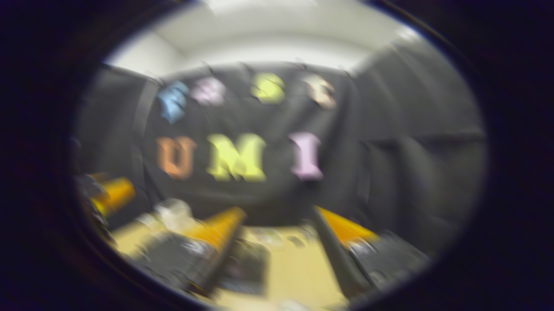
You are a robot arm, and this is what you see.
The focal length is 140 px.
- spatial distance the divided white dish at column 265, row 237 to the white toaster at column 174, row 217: 53.5cm
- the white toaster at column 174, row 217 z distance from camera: 56.2cm
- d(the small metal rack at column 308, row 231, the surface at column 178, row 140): 112.5cm
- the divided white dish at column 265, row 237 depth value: 65.8cm
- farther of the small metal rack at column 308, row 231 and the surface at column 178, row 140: the surface at column 178, row 140
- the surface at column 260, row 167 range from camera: 89.6cm
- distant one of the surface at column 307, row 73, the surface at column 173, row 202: the surface at column 307, row 73
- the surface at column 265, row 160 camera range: 90.2cm
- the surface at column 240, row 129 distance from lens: 92.5cm
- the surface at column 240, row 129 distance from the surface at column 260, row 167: 33.0cm
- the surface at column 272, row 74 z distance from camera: 101.2cm
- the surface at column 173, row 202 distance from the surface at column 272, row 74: 137.8cm
